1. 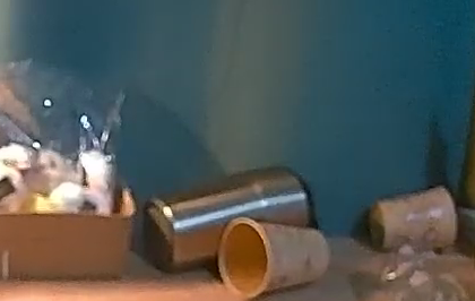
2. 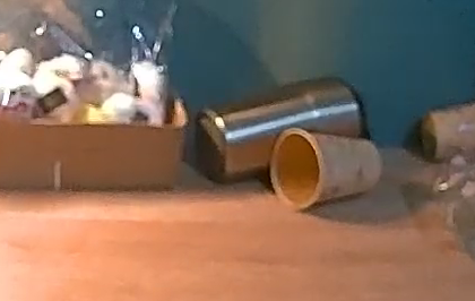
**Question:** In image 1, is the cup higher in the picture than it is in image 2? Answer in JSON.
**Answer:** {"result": "no"}

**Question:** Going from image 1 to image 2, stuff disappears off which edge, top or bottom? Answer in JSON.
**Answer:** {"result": "top"}

